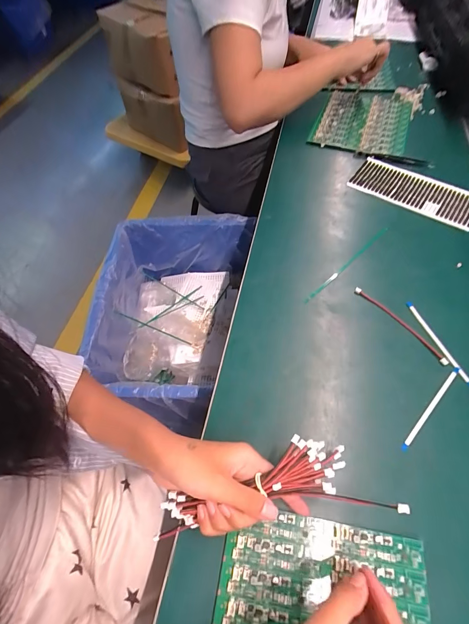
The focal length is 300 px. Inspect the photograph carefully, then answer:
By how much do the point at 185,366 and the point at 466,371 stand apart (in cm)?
49.1

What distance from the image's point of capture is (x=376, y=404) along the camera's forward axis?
0.331 meters

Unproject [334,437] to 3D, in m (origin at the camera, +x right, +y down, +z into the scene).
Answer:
(0.103, 0.130, 0.314)

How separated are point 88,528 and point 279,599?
247mm

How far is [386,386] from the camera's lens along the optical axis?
341 millimetres

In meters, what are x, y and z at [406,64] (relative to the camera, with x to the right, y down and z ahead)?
(0.407, -0.584, 0.717)

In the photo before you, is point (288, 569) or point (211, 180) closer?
point (288, 569)

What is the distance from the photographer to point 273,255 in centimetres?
44.4

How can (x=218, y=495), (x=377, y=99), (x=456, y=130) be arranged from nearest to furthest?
1. (x=218, y=495)
2. (x=456, y=130)
3. (x=377, y=99)

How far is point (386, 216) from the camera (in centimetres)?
45.5

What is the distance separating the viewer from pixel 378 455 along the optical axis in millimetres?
304

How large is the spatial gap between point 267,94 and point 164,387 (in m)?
0.610

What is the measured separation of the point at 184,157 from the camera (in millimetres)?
1353

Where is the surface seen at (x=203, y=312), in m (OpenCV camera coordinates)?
(-0.077, 0.001, 0.754)

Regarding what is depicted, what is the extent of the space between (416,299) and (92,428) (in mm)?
410

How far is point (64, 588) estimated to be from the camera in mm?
329

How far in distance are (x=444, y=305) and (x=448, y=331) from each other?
3.6 cm

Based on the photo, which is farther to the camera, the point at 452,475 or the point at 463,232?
the point at 463,232

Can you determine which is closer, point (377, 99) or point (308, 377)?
point (308, 377)

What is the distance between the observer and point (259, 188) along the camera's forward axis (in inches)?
30.48

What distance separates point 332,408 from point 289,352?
0.077 meters

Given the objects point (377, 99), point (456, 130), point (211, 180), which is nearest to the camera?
point (456, 130)

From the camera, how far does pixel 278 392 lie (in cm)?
34.2
